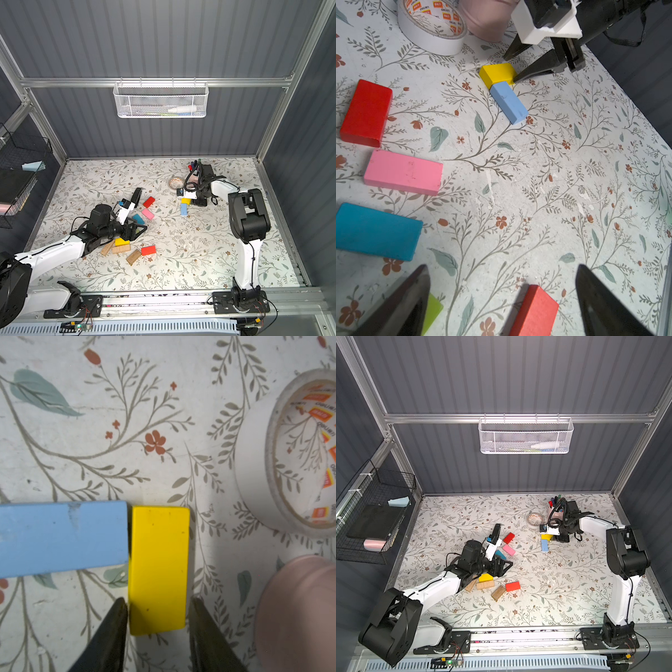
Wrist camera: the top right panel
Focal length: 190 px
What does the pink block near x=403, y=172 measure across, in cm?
3.1cm
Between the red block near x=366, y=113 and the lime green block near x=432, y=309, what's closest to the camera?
the lime green block
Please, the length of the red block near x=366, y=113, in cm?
6.2cm
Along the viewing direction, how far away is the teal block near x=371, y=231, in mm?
141mm
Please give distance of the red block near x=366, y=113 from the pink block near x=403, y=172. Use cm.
6.3cm
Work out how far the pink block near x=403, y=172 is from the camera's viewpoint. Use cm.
16.9cm
